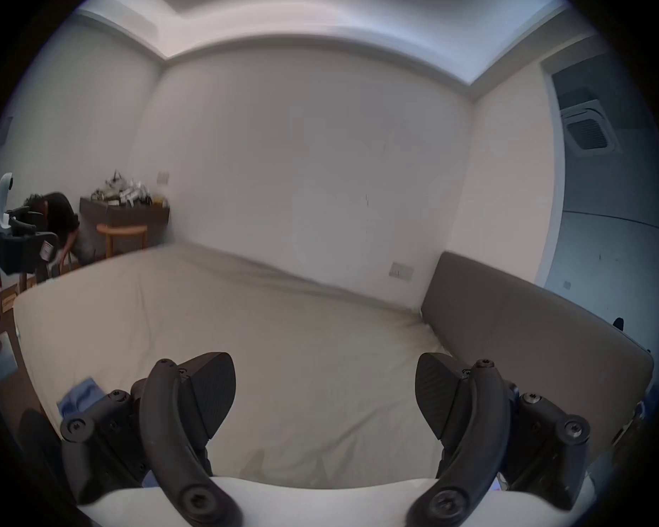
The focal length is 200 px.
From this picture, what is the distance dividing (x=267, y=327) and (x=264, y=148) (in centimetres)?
122.7

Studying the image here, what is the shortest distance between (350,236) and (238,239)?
83.6 centimetres

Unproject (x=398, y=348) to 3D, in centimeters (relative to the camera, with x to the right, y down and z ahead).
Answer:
(33.6, 41.2, 88.1)

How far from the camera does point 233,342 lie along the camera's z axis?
61.5 centimetres

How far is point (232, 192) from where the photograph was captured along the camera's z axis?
1338 millimetres

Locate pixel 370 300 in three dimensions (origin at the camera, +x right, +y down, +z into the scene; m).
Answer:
(0.293, 0.266, 1.407)

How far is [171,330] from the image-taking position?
20.89 inches

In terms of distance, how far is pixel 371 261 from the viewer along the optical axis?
141.0 centimetres

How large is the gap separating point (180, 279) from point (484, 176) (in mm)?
1943

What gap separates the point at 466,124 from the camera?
1.132 m

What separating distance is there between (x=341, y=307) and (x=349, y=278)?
320 millimetres

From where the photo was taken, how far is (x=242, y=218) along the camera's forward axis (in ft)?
4.527

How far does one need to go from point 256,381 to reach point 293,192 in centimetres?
118.4

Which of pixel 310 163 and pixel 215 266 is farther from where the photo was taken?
pixel 310 163

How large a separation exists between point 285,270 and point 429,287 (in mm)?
1074

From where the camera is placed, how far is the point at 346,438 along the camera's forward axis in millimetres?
384

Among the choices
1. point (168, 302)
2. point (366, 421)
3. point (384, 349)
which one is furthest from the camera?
point (384, 349)

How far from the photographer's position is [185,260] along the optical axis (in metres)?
1.086

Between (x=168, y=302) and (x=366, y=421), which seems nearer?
(x=366, y=421)

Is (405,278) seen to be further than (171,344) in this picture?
Yes

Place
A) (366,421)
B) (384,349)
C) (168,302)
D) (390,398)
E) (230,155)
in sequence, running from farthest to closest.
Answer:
(230,155), (384,349), (168,302), (390,398), (366,421)

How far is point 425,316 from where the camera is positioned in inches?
51.02

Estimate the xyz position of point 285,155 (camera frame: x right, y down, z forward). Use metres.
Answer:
(-0.306, -0.766, 1.272)
